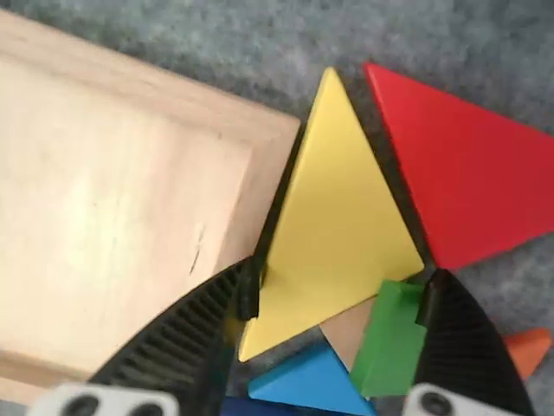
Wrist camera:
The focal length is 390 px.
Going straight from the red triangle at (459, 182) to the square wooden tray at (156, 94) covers three inches.
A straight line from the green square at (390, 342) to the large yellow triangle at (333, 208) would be two inches long.
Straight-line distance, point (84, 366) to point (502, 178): six inches.
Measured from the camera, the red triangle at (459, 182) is four inches away.
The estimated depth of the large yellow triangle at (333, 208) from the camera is four inches.
